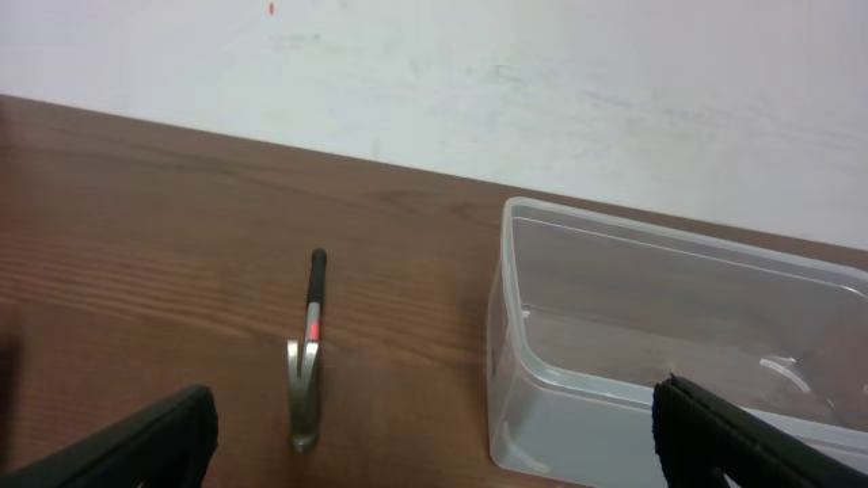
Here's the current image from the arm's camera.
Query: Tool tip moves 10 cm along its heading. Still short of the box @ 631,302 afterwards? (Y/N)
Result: Y
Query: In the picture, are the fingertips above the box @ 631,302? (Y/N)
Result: N
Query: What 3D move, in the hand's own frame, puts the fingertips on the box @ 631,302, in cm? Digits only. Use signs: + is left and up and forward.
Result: (-17.1, -14.3, 25.4)
